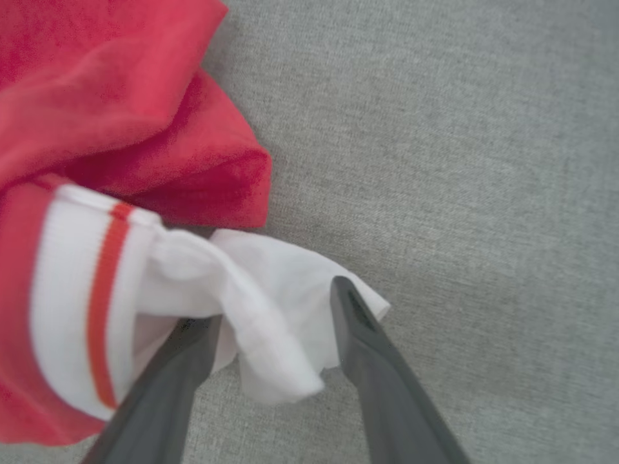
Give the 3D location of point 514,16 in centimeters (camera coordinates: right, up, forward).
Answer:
(9.3, 9.9, 16.1)

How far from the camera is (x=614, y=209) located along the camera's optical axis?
0.142m

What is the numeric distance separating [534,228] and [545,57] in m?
0.079

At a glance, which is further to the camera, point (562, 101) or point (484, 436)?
point (562, 101)

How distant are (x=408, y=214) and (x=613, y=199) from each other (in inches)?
3.33

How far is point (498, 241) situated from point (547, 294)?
28 mm

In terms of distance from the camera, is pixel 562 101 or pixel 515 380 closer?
pixel 515 380

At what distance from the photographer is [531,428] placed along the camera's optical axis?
0.418 ft

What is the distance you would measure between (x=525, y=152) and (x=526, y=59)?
0.045 meters

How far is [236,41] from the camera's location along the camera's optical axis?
154mm

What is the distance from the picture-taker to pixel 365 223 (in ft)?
0.455

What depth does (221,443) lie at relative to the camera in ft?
0.414

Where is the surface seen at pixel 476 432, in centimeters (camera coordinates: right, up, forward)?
(6.6, -8.0, 12.7)

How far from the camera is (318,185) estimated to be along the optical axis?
14.1 centimetres

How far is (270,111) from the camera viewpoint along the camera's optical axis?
147 mm

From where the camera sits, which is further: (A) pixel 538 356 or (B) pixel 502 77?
(B) pixel 502 77

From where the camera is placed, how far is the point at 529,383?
13.0cm

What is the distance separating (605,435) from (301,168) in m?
0.163

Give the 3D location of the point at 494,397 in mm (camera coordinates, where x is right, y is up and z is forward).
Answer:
(73, -66, 129)

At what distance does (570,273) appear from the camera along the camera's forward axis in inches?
5.39

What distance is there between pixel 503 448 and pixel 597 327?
0.061m
